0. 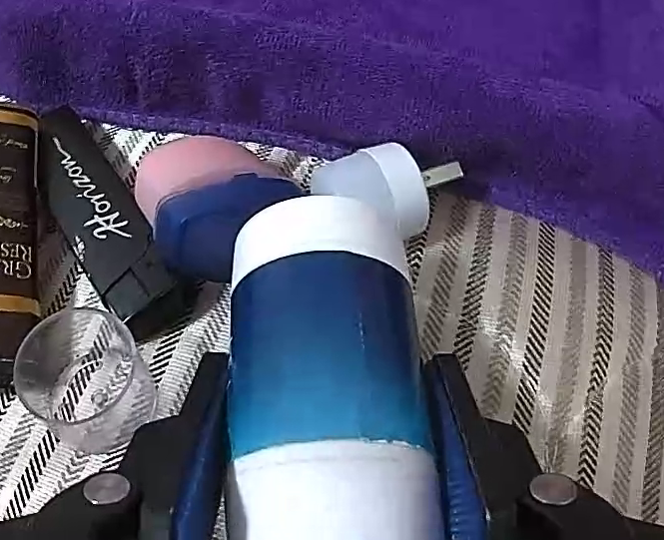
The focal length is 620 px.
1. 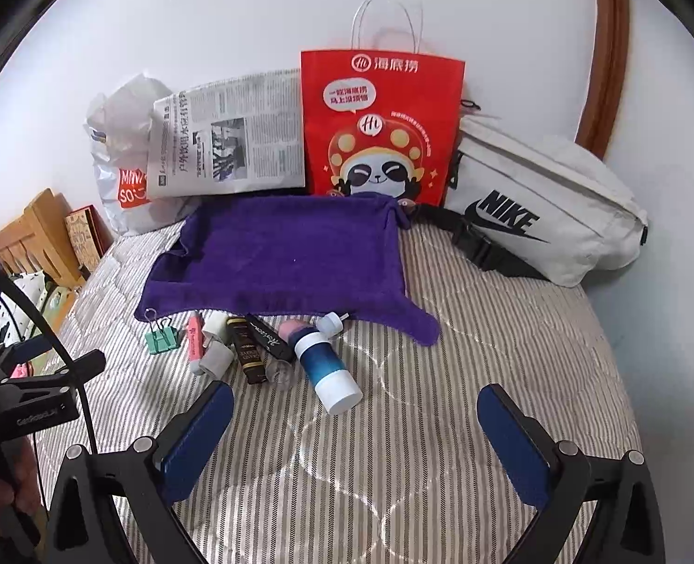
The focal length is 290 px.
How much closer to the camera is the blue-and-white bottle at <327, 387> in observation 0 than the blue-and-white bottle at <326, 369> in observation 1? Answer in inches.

5.9in

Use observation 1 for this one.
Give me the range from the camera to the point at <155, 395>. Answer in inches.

About 9.8in

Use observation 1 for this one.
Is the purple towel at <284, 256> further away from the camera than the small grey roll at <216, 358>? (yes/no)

Yes

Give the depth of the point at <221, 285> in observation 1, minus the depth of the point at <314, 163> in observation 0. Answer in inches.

5.9in

